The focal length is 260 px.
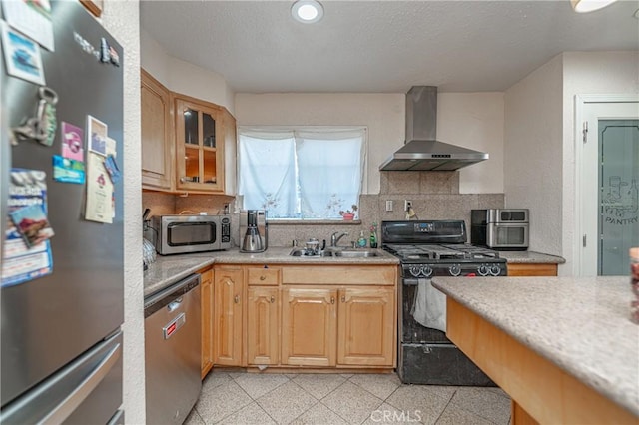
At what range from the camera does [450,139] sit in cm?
268

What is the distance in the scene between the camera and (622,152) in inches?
76.2

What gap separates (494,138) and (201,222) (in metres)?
2.99

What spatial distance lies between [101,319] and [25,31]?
29.0 inches

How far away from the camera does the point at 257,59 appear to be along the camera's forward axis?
6.75 ft

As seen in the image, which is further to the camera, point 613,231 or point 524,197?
point 524,197

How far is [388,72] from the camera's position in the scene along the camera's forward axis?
7.38 feet

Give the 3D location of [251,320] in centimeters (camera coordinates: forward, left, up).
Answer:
(198, 53, -83)

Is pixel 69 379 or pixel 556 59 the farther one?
pixel 556 59

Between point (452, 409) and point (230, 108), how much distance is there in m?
3.00

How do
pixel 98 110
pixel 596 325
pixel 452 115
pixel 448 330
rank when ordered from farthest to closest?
pixel 452 115, pixel 448 330, pixel 98 110, pixel 596 325

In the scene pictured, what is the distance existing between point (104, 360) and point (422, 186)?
2637 millimetres

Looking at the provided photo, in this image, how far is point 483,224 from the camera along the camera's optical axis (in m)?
2.41

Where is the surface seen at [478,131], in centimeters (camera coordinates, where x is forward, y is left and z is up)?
(268, -166, 85)

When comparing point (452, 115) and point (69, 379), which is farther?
point (452, 115)

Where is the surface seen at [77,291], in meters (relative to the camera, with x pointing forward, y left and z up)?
(0.68, 0.64, -0.21)

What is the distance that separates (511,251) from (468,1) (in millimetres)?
1947

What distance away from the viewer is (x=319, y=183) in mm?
2637

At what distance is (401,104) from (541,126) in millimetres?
1203

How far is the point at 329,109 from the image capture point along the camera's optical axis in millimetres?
2662

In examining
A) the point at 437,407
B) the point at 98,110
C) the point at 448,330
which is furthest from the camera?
the point at 437,407

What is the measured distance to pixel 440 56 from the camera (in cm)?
203

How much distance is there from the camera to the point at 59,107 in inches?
24.4
